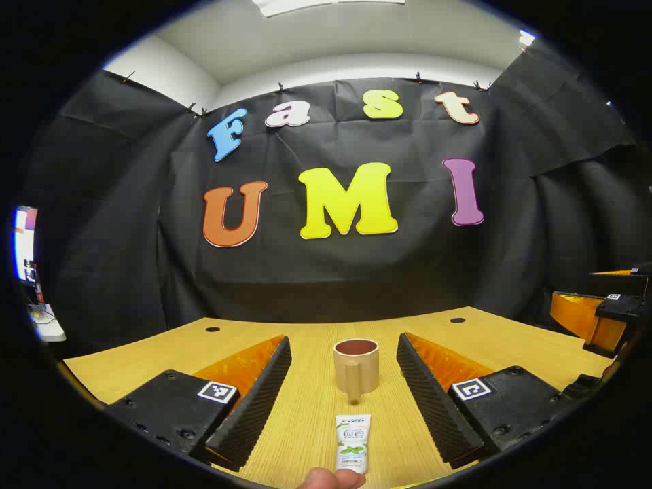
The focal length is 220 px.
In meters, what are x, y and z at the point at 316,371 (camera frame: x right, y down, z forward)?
(-0.025, 0.274, 0.350)

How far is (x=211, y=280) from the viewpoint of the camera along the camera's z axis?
2.447 ft

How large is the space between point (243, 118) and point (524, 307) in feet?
5.074

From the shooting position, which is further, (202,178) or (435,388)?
(202,178)

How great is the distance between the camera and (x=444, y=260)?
2.236 feet

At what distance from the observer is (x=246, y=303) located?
2.392 ft

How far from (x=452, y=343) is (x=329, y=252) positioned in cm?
48.6

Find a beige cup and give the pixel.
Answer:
[355, 371]

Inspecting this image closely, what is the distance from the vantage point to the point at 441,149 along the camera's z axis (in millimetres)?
706

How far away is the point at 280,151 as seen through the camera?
2.562ft

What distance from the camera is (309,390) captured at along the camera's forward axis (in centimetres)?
28.2

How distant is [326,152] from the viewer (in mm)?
755

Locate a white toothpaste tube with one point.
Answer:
(352, 442)

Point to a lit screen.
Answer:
(24,244)

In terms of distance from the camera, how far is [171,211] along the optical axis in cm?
71.8

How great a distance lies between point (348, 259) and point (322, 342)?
0.321 metres

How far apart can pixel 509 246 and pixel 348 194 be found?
25.48 inches

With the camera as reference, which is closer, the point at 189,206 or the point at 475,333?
the point at 475,333

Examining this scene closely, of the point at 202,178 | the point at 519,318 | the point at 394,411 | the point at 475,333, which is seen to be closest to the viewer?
the point at 394,411

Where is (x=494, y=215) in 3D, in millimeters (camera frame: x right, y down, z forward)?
(637, -132, 642)
